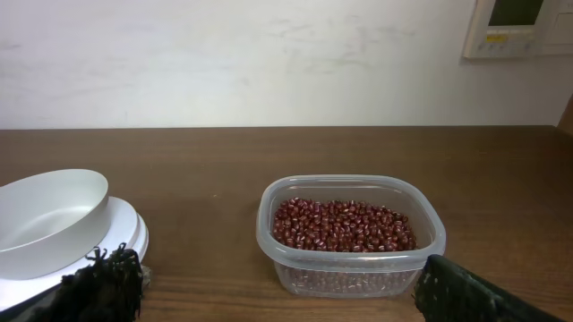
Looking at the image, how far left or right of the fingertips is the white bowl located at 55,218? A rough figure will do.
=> Best guess: 25 centimeters to the left.
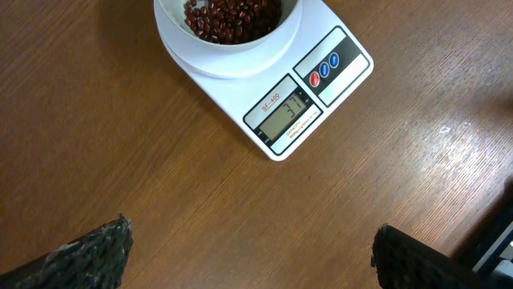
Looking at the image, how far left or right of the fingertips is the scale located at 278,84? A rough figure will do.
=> Best guess: 2 centimeters to the right.
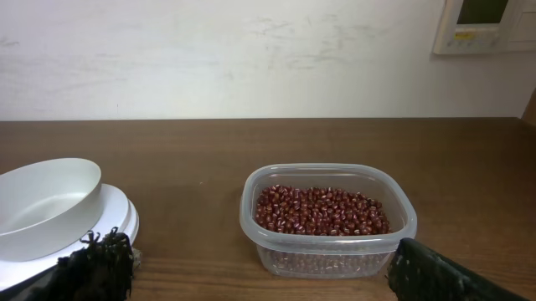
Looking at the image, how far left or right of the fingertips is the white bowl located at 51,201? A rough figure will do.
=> Best guess: 25 centimeters to the left.
